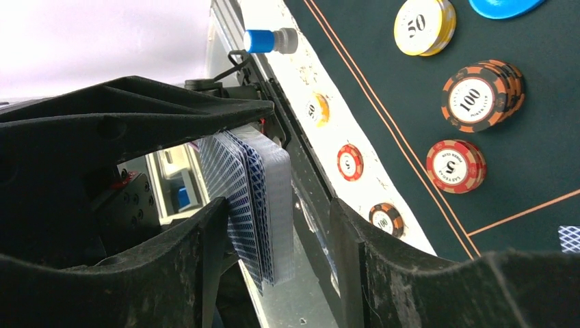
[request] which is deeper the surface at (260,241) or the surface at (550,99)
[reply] The surface at (550,99)
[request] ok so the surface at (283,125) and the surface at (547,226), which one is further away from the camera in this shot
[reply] The surface at (283,125)
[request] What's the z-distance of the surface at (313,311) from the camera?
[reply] Roughly 19.7 inches
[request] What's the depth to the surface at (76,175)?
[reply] Roughly 4.0 inches
